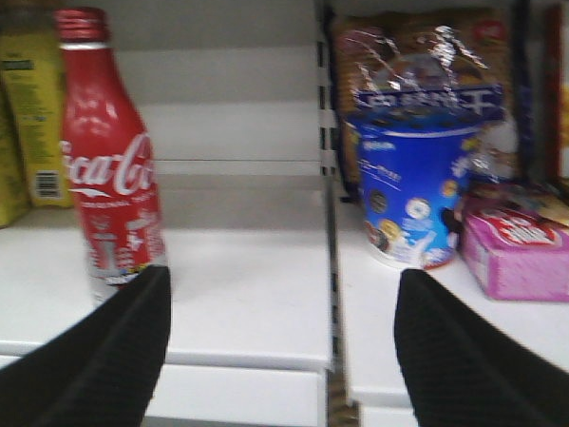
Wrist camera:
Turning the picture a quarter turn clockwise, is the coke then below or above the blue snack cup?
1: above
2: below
1
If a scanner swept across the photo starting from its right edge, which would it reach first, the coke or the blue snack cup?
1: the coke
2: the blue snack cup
2
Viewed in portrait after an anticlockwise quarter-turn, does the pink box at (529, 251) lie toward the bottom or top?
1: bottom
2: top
2
